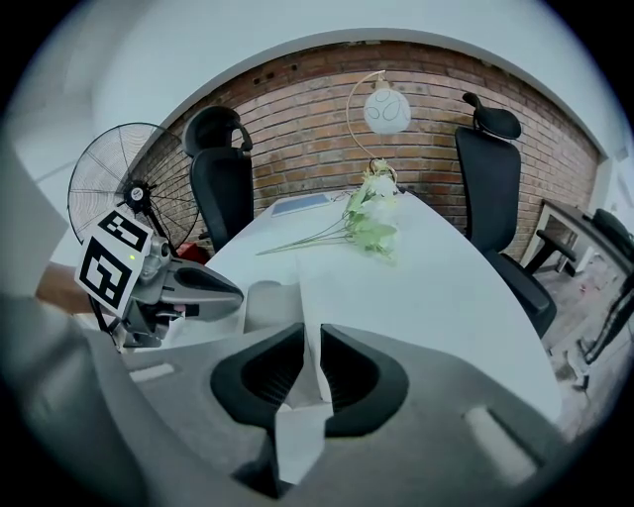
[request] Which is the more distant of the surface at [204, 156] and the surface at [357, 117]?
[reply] That would be the surface at [357, 117].
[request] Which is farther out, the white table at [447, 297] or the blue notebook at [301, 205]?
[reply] The farther one is the blue notebook.
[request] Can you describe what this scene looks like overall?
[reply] A white table stands in a room with a curved-looking brick wall behind it, seen through a wide fisheye lens. Flowers, a lamp with a pale round shade and a flat bluish item are on the table, with black office chairs around it. A large fan and a device carrying black-and-white square markers are on the left.
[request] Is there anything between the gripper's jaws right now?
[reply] No, the gripper doesn't appear to be holding anything.
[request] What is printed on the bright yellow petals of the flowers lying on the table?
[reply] The petals are white, not bright yellow.
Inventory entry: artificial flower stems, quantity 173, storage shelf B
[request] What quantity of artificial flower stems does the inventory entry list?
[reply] The entry lists 173 stems.
